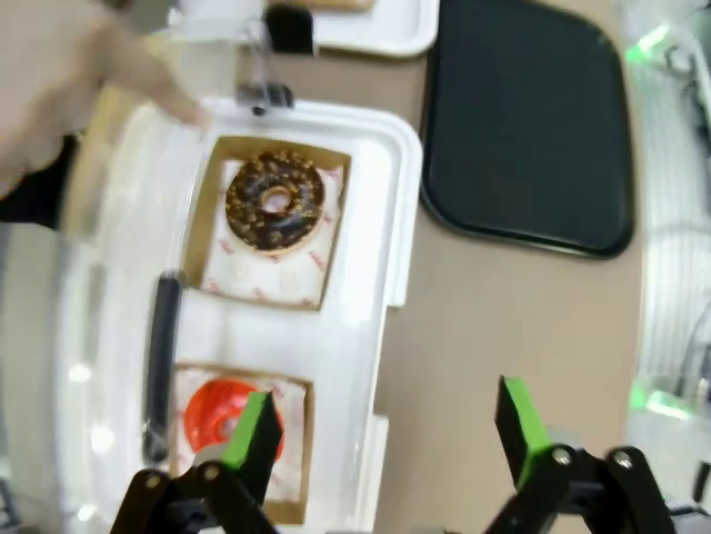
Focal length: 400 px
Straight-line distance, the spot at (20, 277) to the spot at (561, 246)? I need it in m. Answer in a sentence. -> As the crow flies, the spot at (20, 277) to the spot at (561, 246) is 1.648m.
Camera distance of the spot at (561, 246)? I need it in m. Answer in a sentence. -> The spot at (561, 246) appears at a camera distance of 0.387m.
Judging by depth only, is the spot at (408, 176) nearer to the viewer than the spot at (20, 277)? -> yes
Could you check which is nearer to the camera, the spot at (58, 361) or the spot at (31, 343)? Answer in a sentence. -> Of the spot at (58, 361) and the spot at (31, 343), the one in front from the camera's view is the spot at (58, 361).
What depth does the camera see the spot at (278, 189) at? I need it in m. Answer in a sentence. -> In this image, the depth of the spot at (278, 189) is roughly 0.345m.
